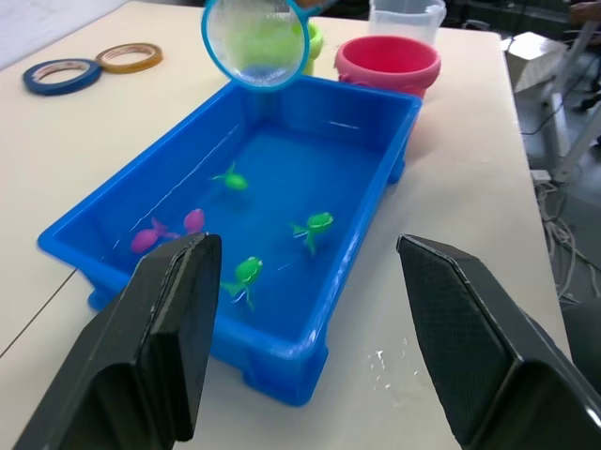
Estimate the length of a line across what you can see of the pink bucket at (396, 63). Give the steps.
True span ≈ 10.8 cm
Edge pixels: (338, 52), (439, 72)
Span in pixels = sqrt((439 - 338)^2 + (72 - 52)^2) = 103 px
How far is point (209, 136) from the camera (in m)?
0.346
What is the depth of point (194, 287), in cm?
7.0
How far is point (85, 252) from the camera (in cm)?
25.8
